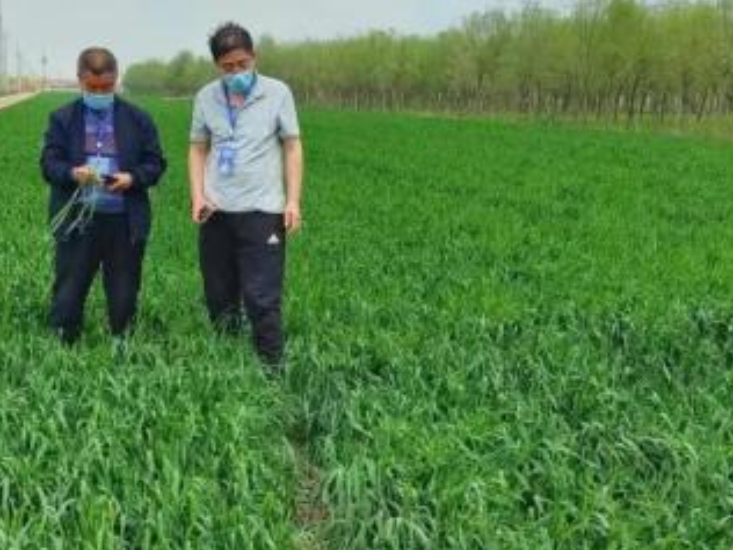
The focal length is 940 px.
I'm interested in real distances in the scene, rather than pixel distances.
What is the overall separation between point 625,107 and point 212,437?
191 ft

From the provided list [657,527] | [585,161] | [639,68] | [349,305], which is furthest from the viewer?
[639,68]

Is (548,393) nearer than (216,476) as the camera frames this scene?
No

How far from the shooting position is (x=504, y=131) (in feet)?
105

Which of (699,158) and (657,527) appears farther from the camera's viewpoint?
(699,158)

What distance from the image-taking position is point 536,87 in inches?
2304

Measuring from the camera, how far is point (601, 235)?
33.0 feet

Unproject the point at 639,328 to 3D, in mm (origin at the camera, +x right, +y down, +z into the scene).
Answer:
(1774, 348, 6284)

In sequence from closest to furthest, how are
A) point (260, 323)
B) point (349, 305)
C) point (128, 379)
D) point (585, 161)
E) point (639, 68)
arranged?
point (128, 379) → point (260, 323) → point (349, 305) → point (585, 161) → point (639, 68)

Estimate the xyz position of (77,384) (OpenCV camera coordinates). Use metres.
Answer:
(-1.38, 0.52, 4.43)

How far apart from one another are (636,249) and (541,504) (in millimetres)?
6136

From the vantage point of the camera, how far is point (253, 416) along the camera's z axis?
4.19 m

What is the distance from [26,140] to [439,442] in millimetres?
20796

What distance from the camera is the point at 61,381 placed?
444cm

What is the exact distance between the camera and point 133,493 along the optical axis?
3271mm

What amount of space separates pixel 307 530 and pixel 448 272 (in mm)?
4490

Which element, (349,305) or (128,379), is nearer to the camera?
(128,379)

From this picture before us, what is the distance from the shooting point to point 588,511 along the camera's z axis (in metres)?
3.41

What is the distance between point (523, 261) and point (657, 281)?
1.28m

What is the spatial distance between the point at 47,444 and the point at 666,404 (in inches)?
116

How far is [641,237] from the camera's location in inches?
393

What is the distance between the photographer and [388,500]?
3.56 m

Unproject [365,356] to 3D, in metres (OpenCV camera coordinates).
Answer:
(-0.01, 0.46, 5.40)
